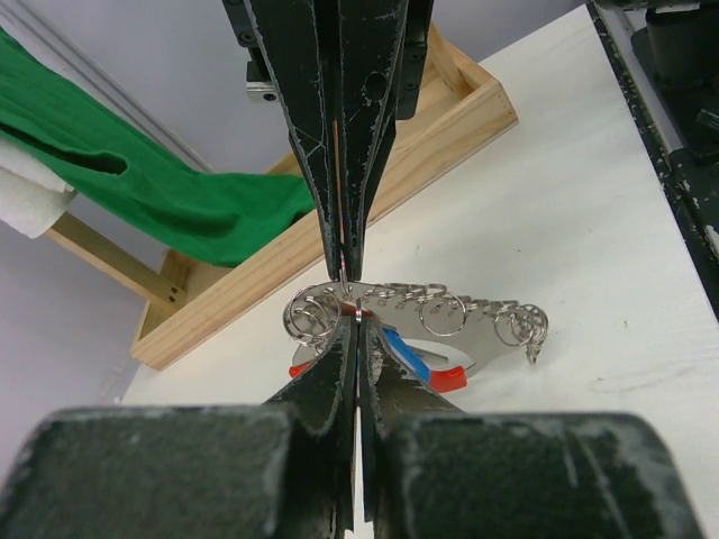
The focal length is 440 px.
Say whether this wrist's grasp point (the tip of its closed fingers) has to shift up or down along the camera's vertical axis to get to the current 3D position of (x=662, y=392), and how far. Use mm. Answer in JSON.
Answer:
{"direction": "down", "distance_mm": 48}

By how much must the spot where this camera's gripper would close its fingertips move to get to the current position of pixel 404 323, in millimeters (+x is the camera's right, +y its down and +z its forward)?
(20, 7, 56)

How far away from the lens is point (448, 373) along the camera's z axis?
25.6 centimetres

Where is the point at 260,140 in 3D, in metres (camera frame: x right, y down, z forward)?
(-0.199, -0.240, 0.821)

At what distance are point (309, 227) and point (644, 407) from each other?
0.360 metres

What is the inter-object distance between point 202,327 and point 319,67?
1.612ft

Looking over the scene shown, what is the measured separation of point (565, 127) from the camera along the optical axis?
1.344 feet

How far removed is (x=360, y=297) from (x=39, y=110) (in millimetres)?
484

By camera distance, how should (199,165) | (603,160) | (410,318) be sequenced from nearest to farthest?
(410,318) → (603,160) → (199,165)

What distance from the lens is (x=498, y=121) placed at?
0.455m

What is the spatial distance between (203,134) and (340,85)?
767 mm

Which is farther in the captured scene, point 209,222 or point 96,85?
point 96,85

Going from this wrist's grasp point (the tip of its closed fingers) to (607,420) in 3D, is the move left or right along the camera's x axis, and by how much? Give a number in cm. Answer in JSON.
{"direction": "right", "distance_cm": 2.1}

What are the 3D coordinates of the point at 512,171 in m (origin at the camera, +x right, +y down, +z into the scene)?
(0.139, -0.093, 0.416)

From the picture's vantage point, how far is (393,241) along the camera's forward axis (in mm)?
464

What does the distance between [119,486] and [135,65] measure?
2.888 feet

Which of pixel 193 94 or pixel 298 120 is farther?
pixel 193 94

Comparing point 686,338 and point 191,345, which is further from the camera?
point 191,345

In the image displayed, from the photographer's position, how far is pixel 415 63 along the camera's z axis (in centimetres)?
17.2

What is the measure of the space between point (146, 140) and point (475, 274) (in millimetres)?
520

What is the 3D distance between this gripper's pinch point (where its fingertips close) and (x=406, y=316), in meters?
0.057

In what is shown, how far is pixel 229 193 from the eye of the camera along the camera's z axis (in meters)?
0.687

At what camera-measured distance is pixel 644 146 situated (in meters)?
0.342

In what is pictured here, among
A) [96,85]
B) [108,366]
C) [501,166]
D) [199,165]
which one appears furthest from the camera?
[199,165]

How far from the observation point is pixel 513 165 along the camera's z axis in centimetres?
42.2

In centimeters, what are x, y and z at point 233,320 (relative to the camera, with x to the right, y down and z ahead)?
(-17.3, 6.7, 56.7)

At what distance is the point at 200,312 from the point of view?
1.814ft
